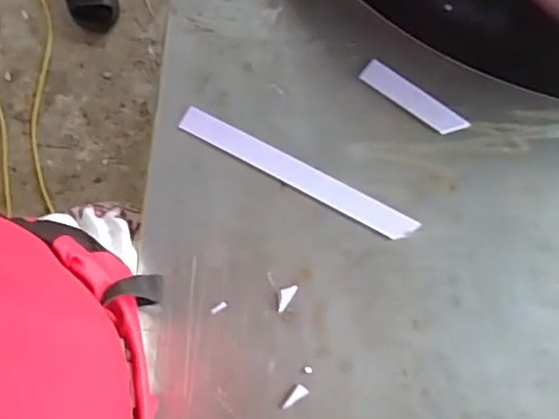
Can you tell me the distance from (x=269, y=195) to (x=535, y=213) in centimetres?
25.8

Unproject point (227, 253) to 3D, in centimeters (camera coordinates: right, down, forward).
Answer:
(-5.1, 4.3, 58.7)

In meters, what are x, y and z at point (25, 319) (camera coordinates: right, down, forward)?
(-0.126, 0.055, 0.293)

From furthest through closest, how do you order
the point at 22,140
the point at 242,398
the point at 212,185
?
1. the point at 22,140
2. the point at 212,185
3. the point at 242,398

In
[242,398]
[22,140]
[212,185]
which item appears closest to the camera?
[242,398]

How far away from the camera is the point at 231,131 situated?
0.610m

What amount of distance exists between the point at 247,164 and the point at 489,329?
10.87 inches

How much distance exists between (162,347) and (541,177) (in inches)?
16.00

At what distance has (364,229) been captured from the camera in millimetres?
590

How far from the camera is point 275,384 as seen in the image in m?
0.548

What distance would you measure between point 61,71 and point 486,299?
3.999 ft

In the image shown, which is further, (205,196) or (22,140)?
(22,140)

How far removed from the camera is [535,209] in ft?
1.982

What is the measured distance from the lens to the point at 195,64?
2.091ft

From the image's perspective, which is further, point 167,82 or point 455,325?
point 167,82

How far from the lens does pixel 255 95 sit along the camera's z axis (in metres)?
0.631

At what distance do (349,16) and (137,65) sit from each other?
0.915 meters

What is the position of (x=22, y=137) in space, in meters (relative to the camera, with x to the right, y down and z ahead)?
(-0.624, -0.175, 1.430)

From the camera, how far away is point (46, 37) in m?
1.479

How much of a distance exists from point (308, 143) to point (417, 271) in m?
0.163

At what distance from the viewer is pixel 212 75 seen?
2.082ft

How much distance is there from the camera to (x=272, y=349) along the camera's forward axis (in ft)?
1.827

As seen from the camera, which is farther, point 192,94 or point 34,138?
point 34,138
